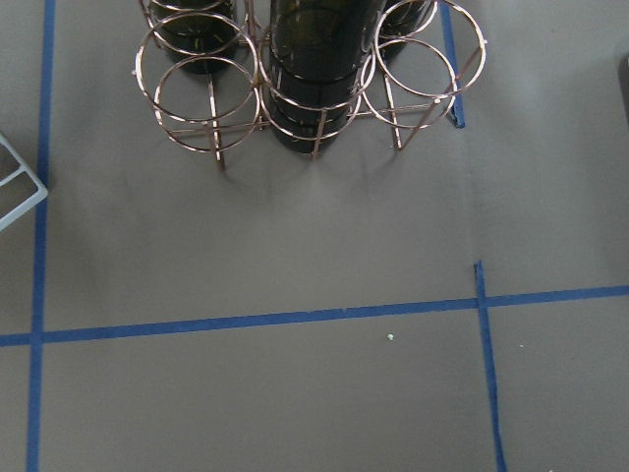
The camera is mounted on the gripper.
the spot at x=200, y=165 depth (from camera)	0.429 meters.
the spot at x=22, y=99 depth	0.422 meters.
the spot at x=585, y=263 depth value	0.455 meters.
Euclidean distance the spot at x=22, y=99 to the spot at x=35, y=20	0.083 meters.
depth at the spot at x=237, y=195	0.429 meters.
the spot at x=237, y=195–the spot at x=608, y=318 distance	0.381 meters.
